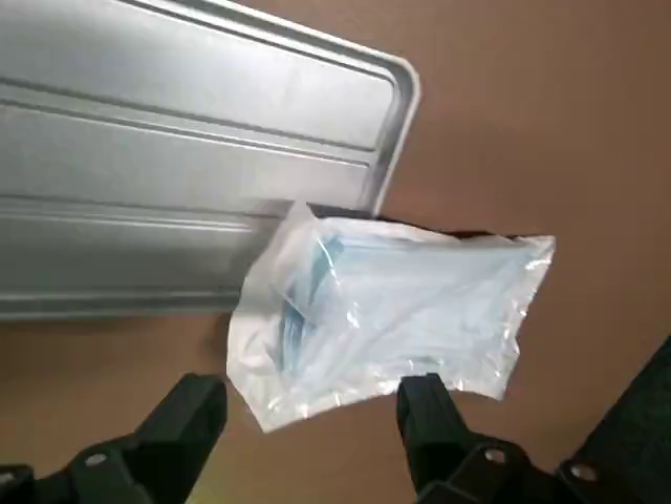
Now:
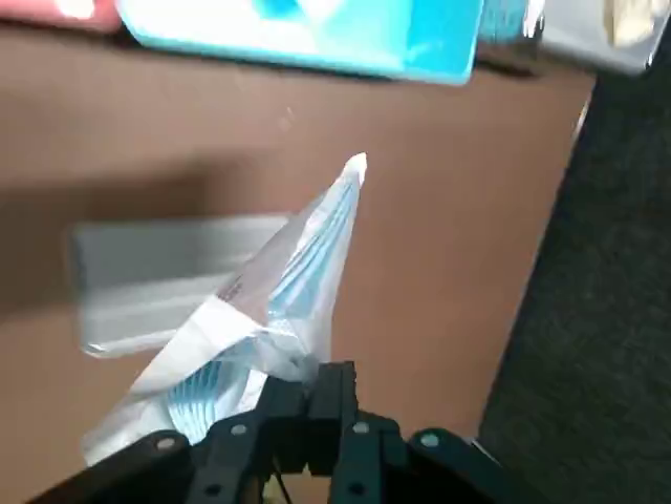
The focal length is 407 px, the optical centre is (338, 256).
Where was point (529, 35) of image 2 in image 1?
out of view
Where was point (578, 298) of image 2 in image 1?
out of view
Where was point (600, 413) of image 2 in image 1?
out of view
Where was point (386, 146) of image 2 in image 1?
out of view
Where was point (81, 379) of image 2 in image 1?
out of view
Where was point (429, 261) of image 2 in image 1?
[588, 250]
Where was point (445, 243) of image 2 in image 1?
[622, 222]
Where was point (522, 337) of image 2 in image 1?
[652, 391]
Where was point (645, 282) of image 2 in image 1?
out of view
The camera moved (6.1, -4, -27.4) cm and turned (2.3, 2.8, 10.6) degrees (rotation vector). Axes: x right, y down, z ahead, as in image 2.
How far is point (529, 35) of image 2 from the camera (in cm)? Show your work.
Same point in image 1: out of view, so can't triangulate
Depth ≈ 37.3 cm
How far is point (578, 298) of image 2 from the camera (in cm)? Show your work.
Same point in image 1: out of view, so can't triangulate
Depth ≈ 77.8 cm
